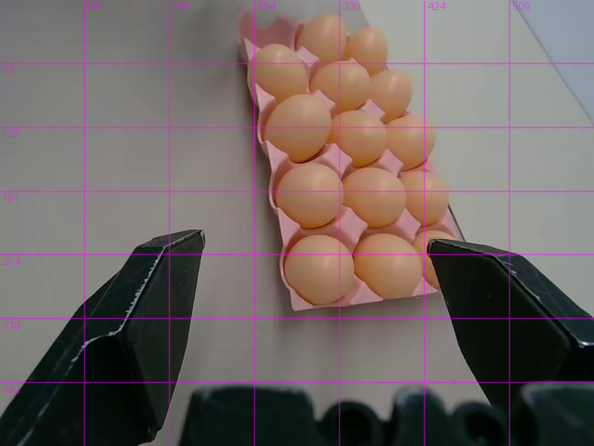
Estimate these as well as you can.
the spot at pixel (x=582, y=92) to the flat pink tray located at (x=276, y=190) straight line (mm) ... 531
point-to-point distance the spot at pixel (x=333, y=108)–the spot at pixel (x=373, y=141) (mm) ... 42
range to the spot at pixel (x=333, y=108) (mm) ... 264
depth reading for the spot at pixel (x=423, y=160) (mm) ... 279
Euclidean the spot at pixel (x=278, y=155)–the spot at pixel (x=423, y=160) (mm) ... 121
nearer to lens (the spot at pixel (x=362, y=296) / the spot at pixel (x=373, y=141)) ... spot at pixel (x=362, y=296)
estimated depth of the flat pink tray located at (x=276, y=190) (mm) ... 224
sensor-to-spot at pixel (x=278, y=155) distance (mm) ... 226
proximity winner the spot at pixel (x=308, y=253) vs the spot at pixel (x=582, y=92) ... spot at pixel (x=308, y=253)
